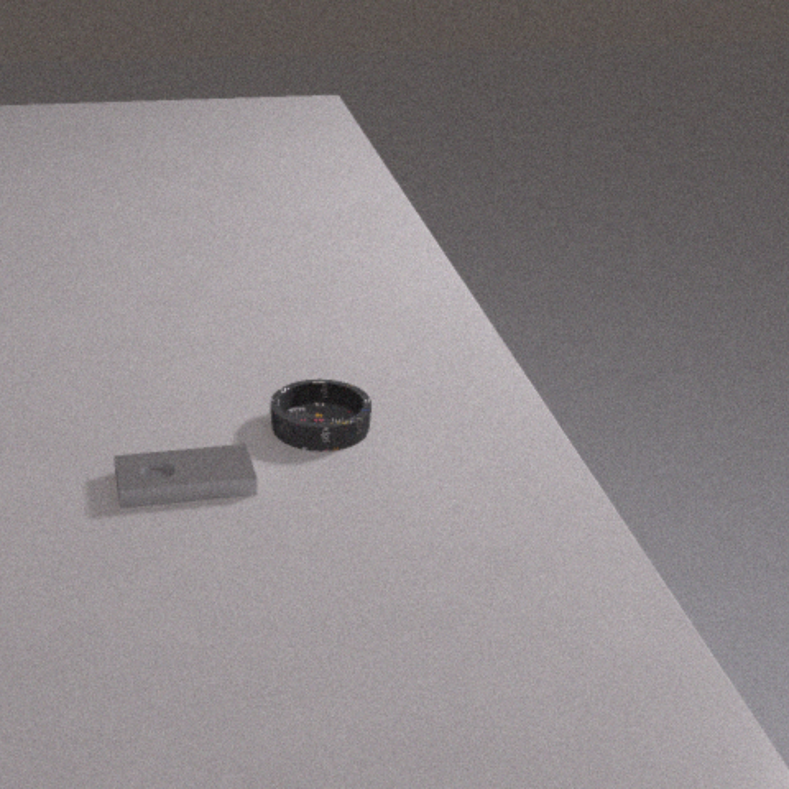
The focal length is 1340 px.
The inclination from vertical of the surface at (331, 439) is 3 degrees.
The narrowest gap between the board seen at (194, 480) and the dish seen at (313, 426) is 1.1 inches.
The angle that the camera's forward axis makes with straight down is 62 degrees.
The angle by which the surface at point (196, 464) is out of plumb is 90 degrees.
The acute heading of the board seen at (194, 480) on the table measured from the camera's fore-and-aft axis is 74 degrees.
